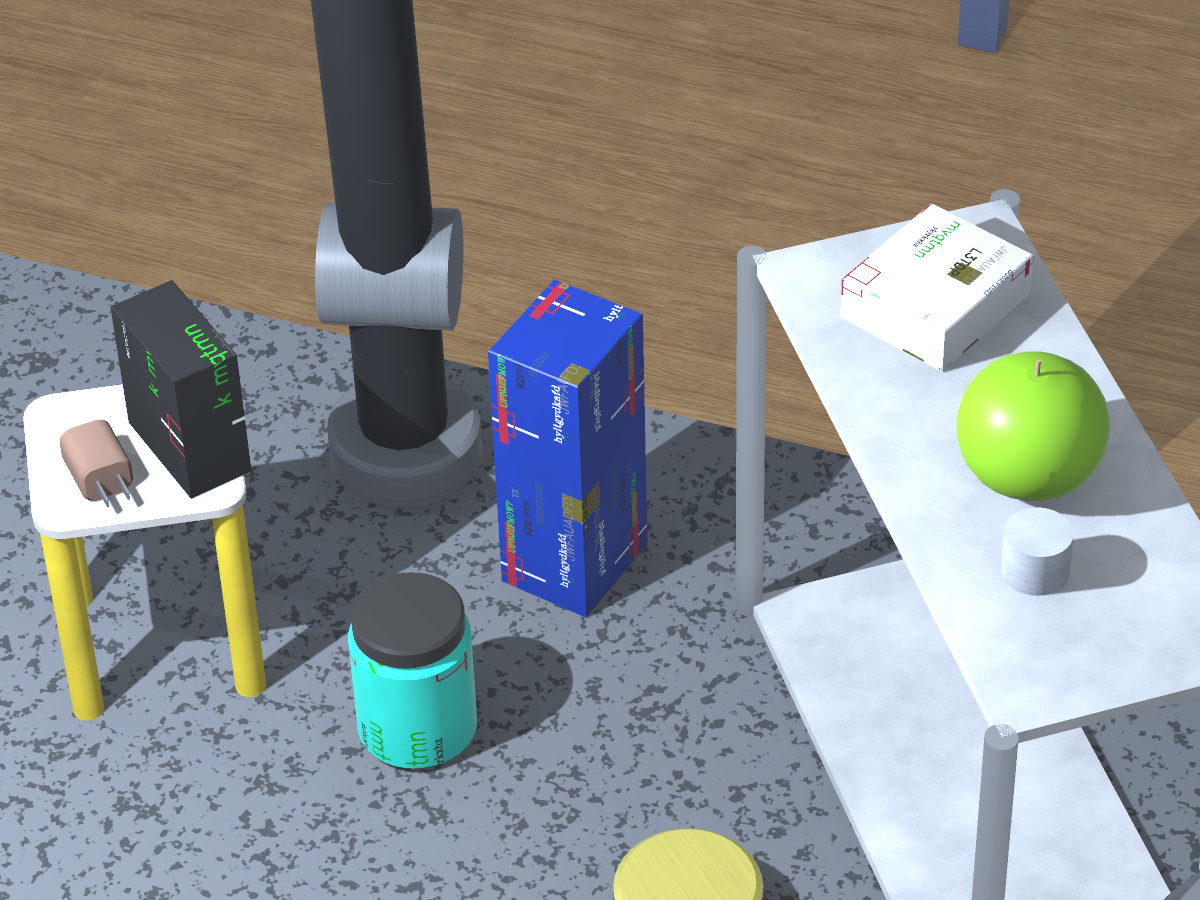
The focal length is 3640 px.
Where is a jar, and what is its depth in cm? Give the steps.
Position in the image: (412, 670)
Opposite edges: (404, 573), (419, 767)
Apparent span = √((419 - 404)² + (767 - 573)²) = 195 px
Actual span ≈ 11.7 cm
Distance from the camera = focal length · actual span / apparent span = 3640 · 11.7 / 195 = 218.4 cm
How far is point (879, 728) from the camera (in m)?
2.17
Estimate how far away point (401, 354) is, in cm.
225.5
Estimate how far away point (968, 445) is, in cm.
188.2
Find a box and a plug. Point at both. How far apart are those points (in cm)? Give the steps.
Box: pixel (936, 286), depth ≈ 198.6 cm
Plug: pixel (96, 460), depth ≈ 208.4 cm
Difference across the image ≈ 48.2 cm
Depth difference = 208.4 - 198.6 = 9.8 cm
Distance = √(difference across the image² + depth difference²) = √(48.2² + 9.8²) = 49.2 cm
